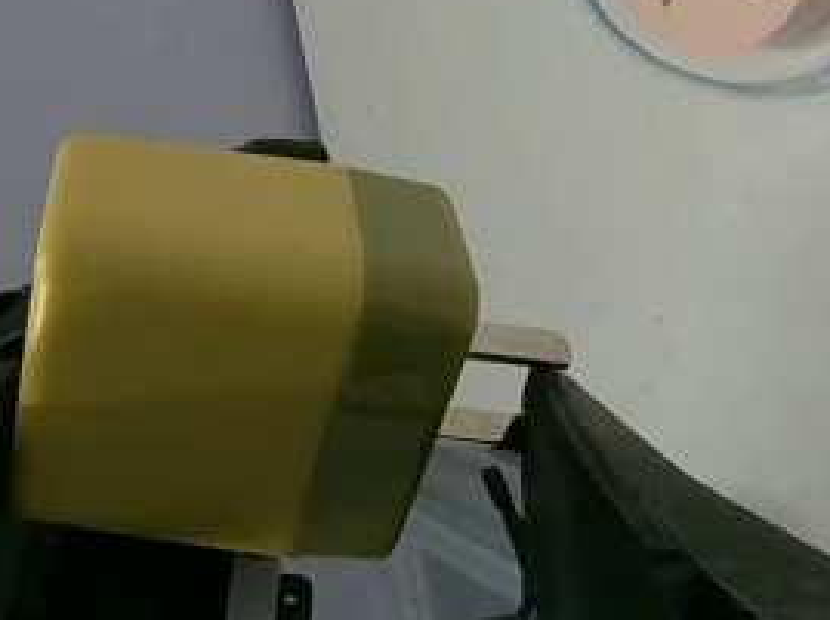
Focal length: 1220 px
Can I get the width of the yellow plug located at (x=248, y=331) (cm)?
4.4 cm
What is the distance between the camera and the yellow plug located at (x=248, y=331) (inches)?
4.8 in
